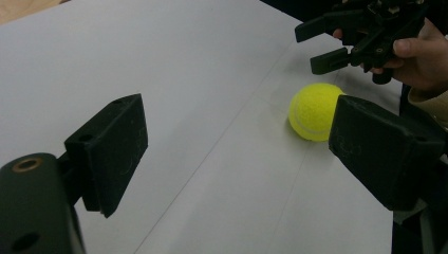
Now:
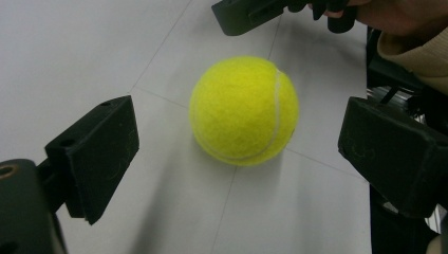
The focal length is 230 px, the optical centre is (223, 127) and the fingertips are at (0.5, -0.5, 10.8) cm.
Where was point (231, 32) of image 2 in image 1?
[317, 72]
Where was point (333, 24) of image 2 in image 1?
[376, 78]
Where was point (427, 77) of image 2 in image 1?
[443, 121]
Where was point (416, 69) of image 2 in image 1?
[436, 114]
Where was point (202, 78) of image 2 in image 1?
[297, 93]
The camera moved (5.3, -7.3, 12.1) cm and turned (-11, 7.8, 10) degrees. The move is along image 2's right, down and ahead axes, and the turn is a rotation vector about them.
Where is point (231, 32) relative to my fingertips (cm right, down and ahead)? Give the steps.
In image 1: (317, 72)
Lens distortion: small
Corrected for the turn = (317, 72) rotated by (11, -7.8, -10) degrees = (273, 12)
Parallax in x = 273 - 231 = 42 px
Pixels from centre = 273 - 223 = 50 px
Depth = (focal length × move right - pixels from centre × move ahead) / parallax = (230 × 5.3 - 50 × 12.1) / 42 = (1219 - 605) / 42 = 614 / 42 = 14.6 cm
Right of the camera = (x - centre x) × depth / focal length = (231 - 223) × 14.6 / 230 = 0.5 cm
Down from the camera = (y - centre y) × depth / focal length = (32 - 127) × 14.6 / 230 = -6.0 cm
From the fingertips = (right, down, depth) - fingertips = (0.5, -6.0, 14.6) - (0.5, -0.5, 10.8) = (0.0, -5.5, 3.8) cm
Is that point where the fingertips would close? no
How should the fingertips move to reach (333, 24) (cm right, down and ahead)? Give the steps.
In image 1: (376, 78)
Lens distortion: small
Corrected for the turn = (376, 78) rotated by (11, -7.8, -10) degrees = (329, 11)
Parallax in y = 11 - 24 = -13 px
Pixels from centre = 11 - 127 = -116 px
Depth = (focal length × move down - pixels from centre × move ahead) / parallax = (230 × (-7.3) - (-116) × 12.1) / (-13) = (-1679 - (-1403.6)) / (-13) = -275.4 / (-13) = 21.2 cm
Right of the camera = (x - centre x) × depth / focal length = (333 - 223) × 21.2 / 230 = 10.1 cm
Down from the camera = (y - centre y) × depth / focal length = (24 - 127) × 21.2 / 230 = -9.5 cm
From the fingertips = (right, down, depth) - fingertips = (10.1, -9.5, 21.2) - (0.5, -0.5, 10.8) = (9.6, -9.0, 10.4) cm
Is that point where the fingertips would close? no
